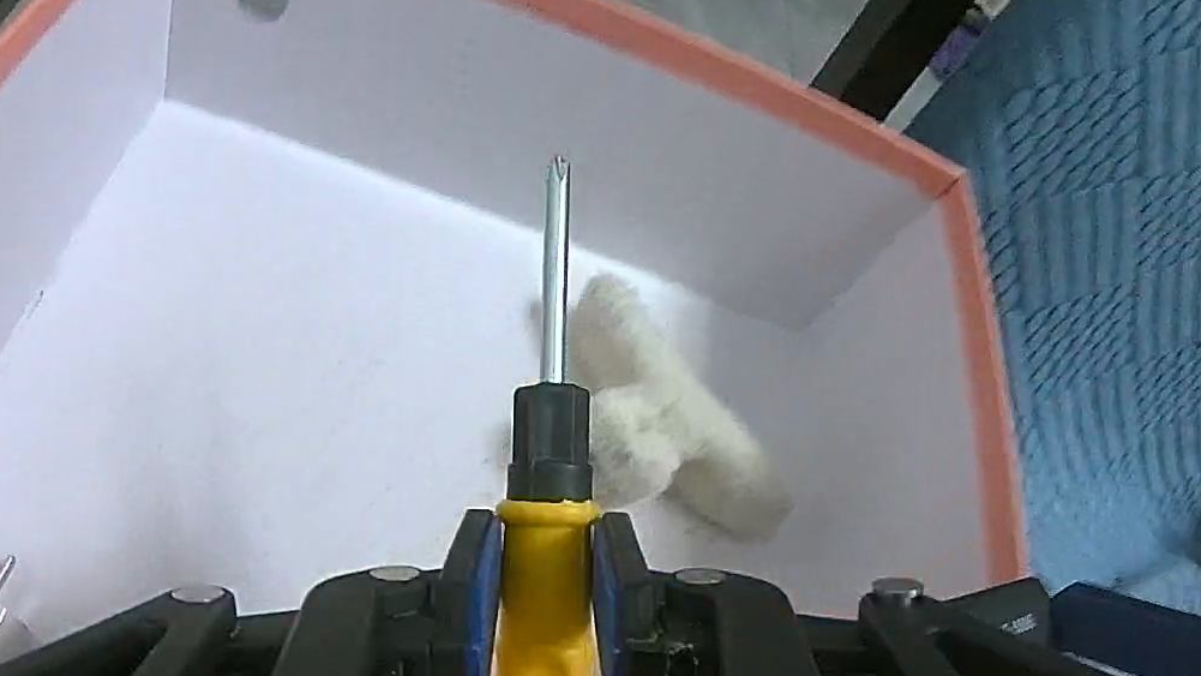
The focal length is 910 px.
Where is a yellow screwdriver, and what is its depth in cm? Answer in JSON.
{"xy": [546, 646], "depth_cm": 14.0}
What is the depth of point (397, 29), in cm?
29.2
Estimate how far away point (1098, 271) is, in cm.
35.5
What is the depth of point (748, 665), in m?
0.081
